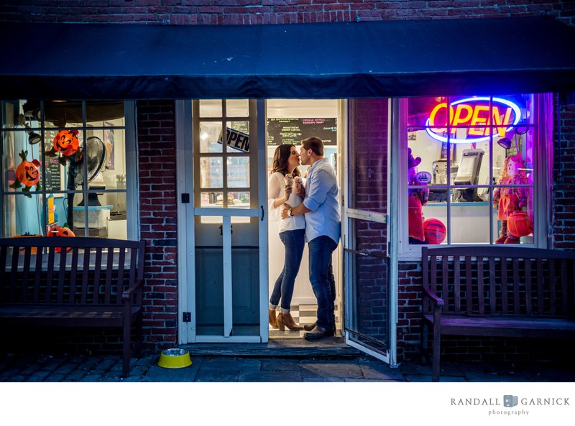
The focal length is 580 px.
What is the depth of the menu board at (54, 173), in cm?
587.1
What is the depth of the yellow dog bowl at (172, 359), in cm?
550.4
